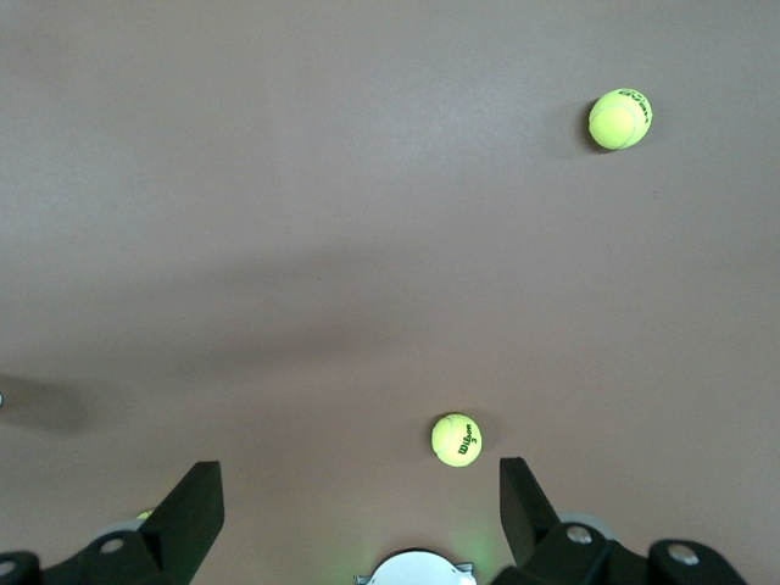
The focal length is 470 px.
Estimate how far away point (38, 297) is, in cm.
62.8
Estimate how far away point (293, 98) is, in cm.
56.8
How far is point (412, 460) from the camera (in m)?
0.695
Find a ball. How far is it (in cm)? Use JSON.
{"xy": [622, 116], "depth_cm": 52.7}
